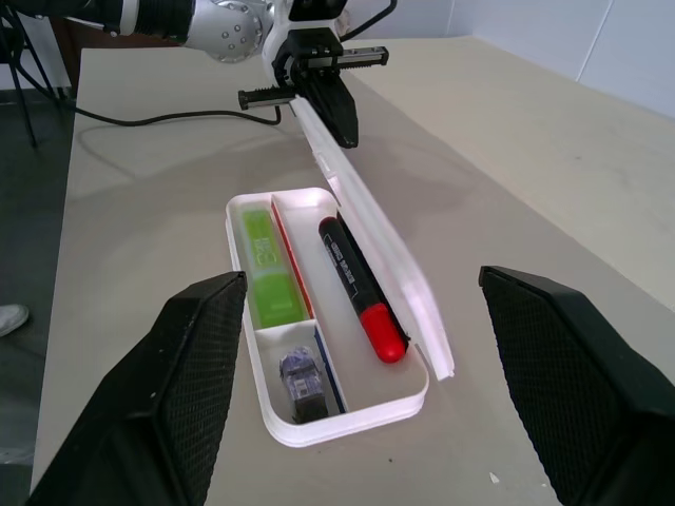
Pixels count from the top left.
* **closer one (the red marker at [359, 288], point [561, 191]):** the red marker at [359, 288]
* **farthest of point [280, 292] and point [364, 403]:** point [280, 292]
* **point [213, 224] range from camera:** 32.6 cm
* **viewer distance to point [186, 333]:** 6.9 cm
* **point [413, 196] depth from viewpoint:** 37.6 cm
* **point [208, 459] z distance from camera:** 7.3 cm
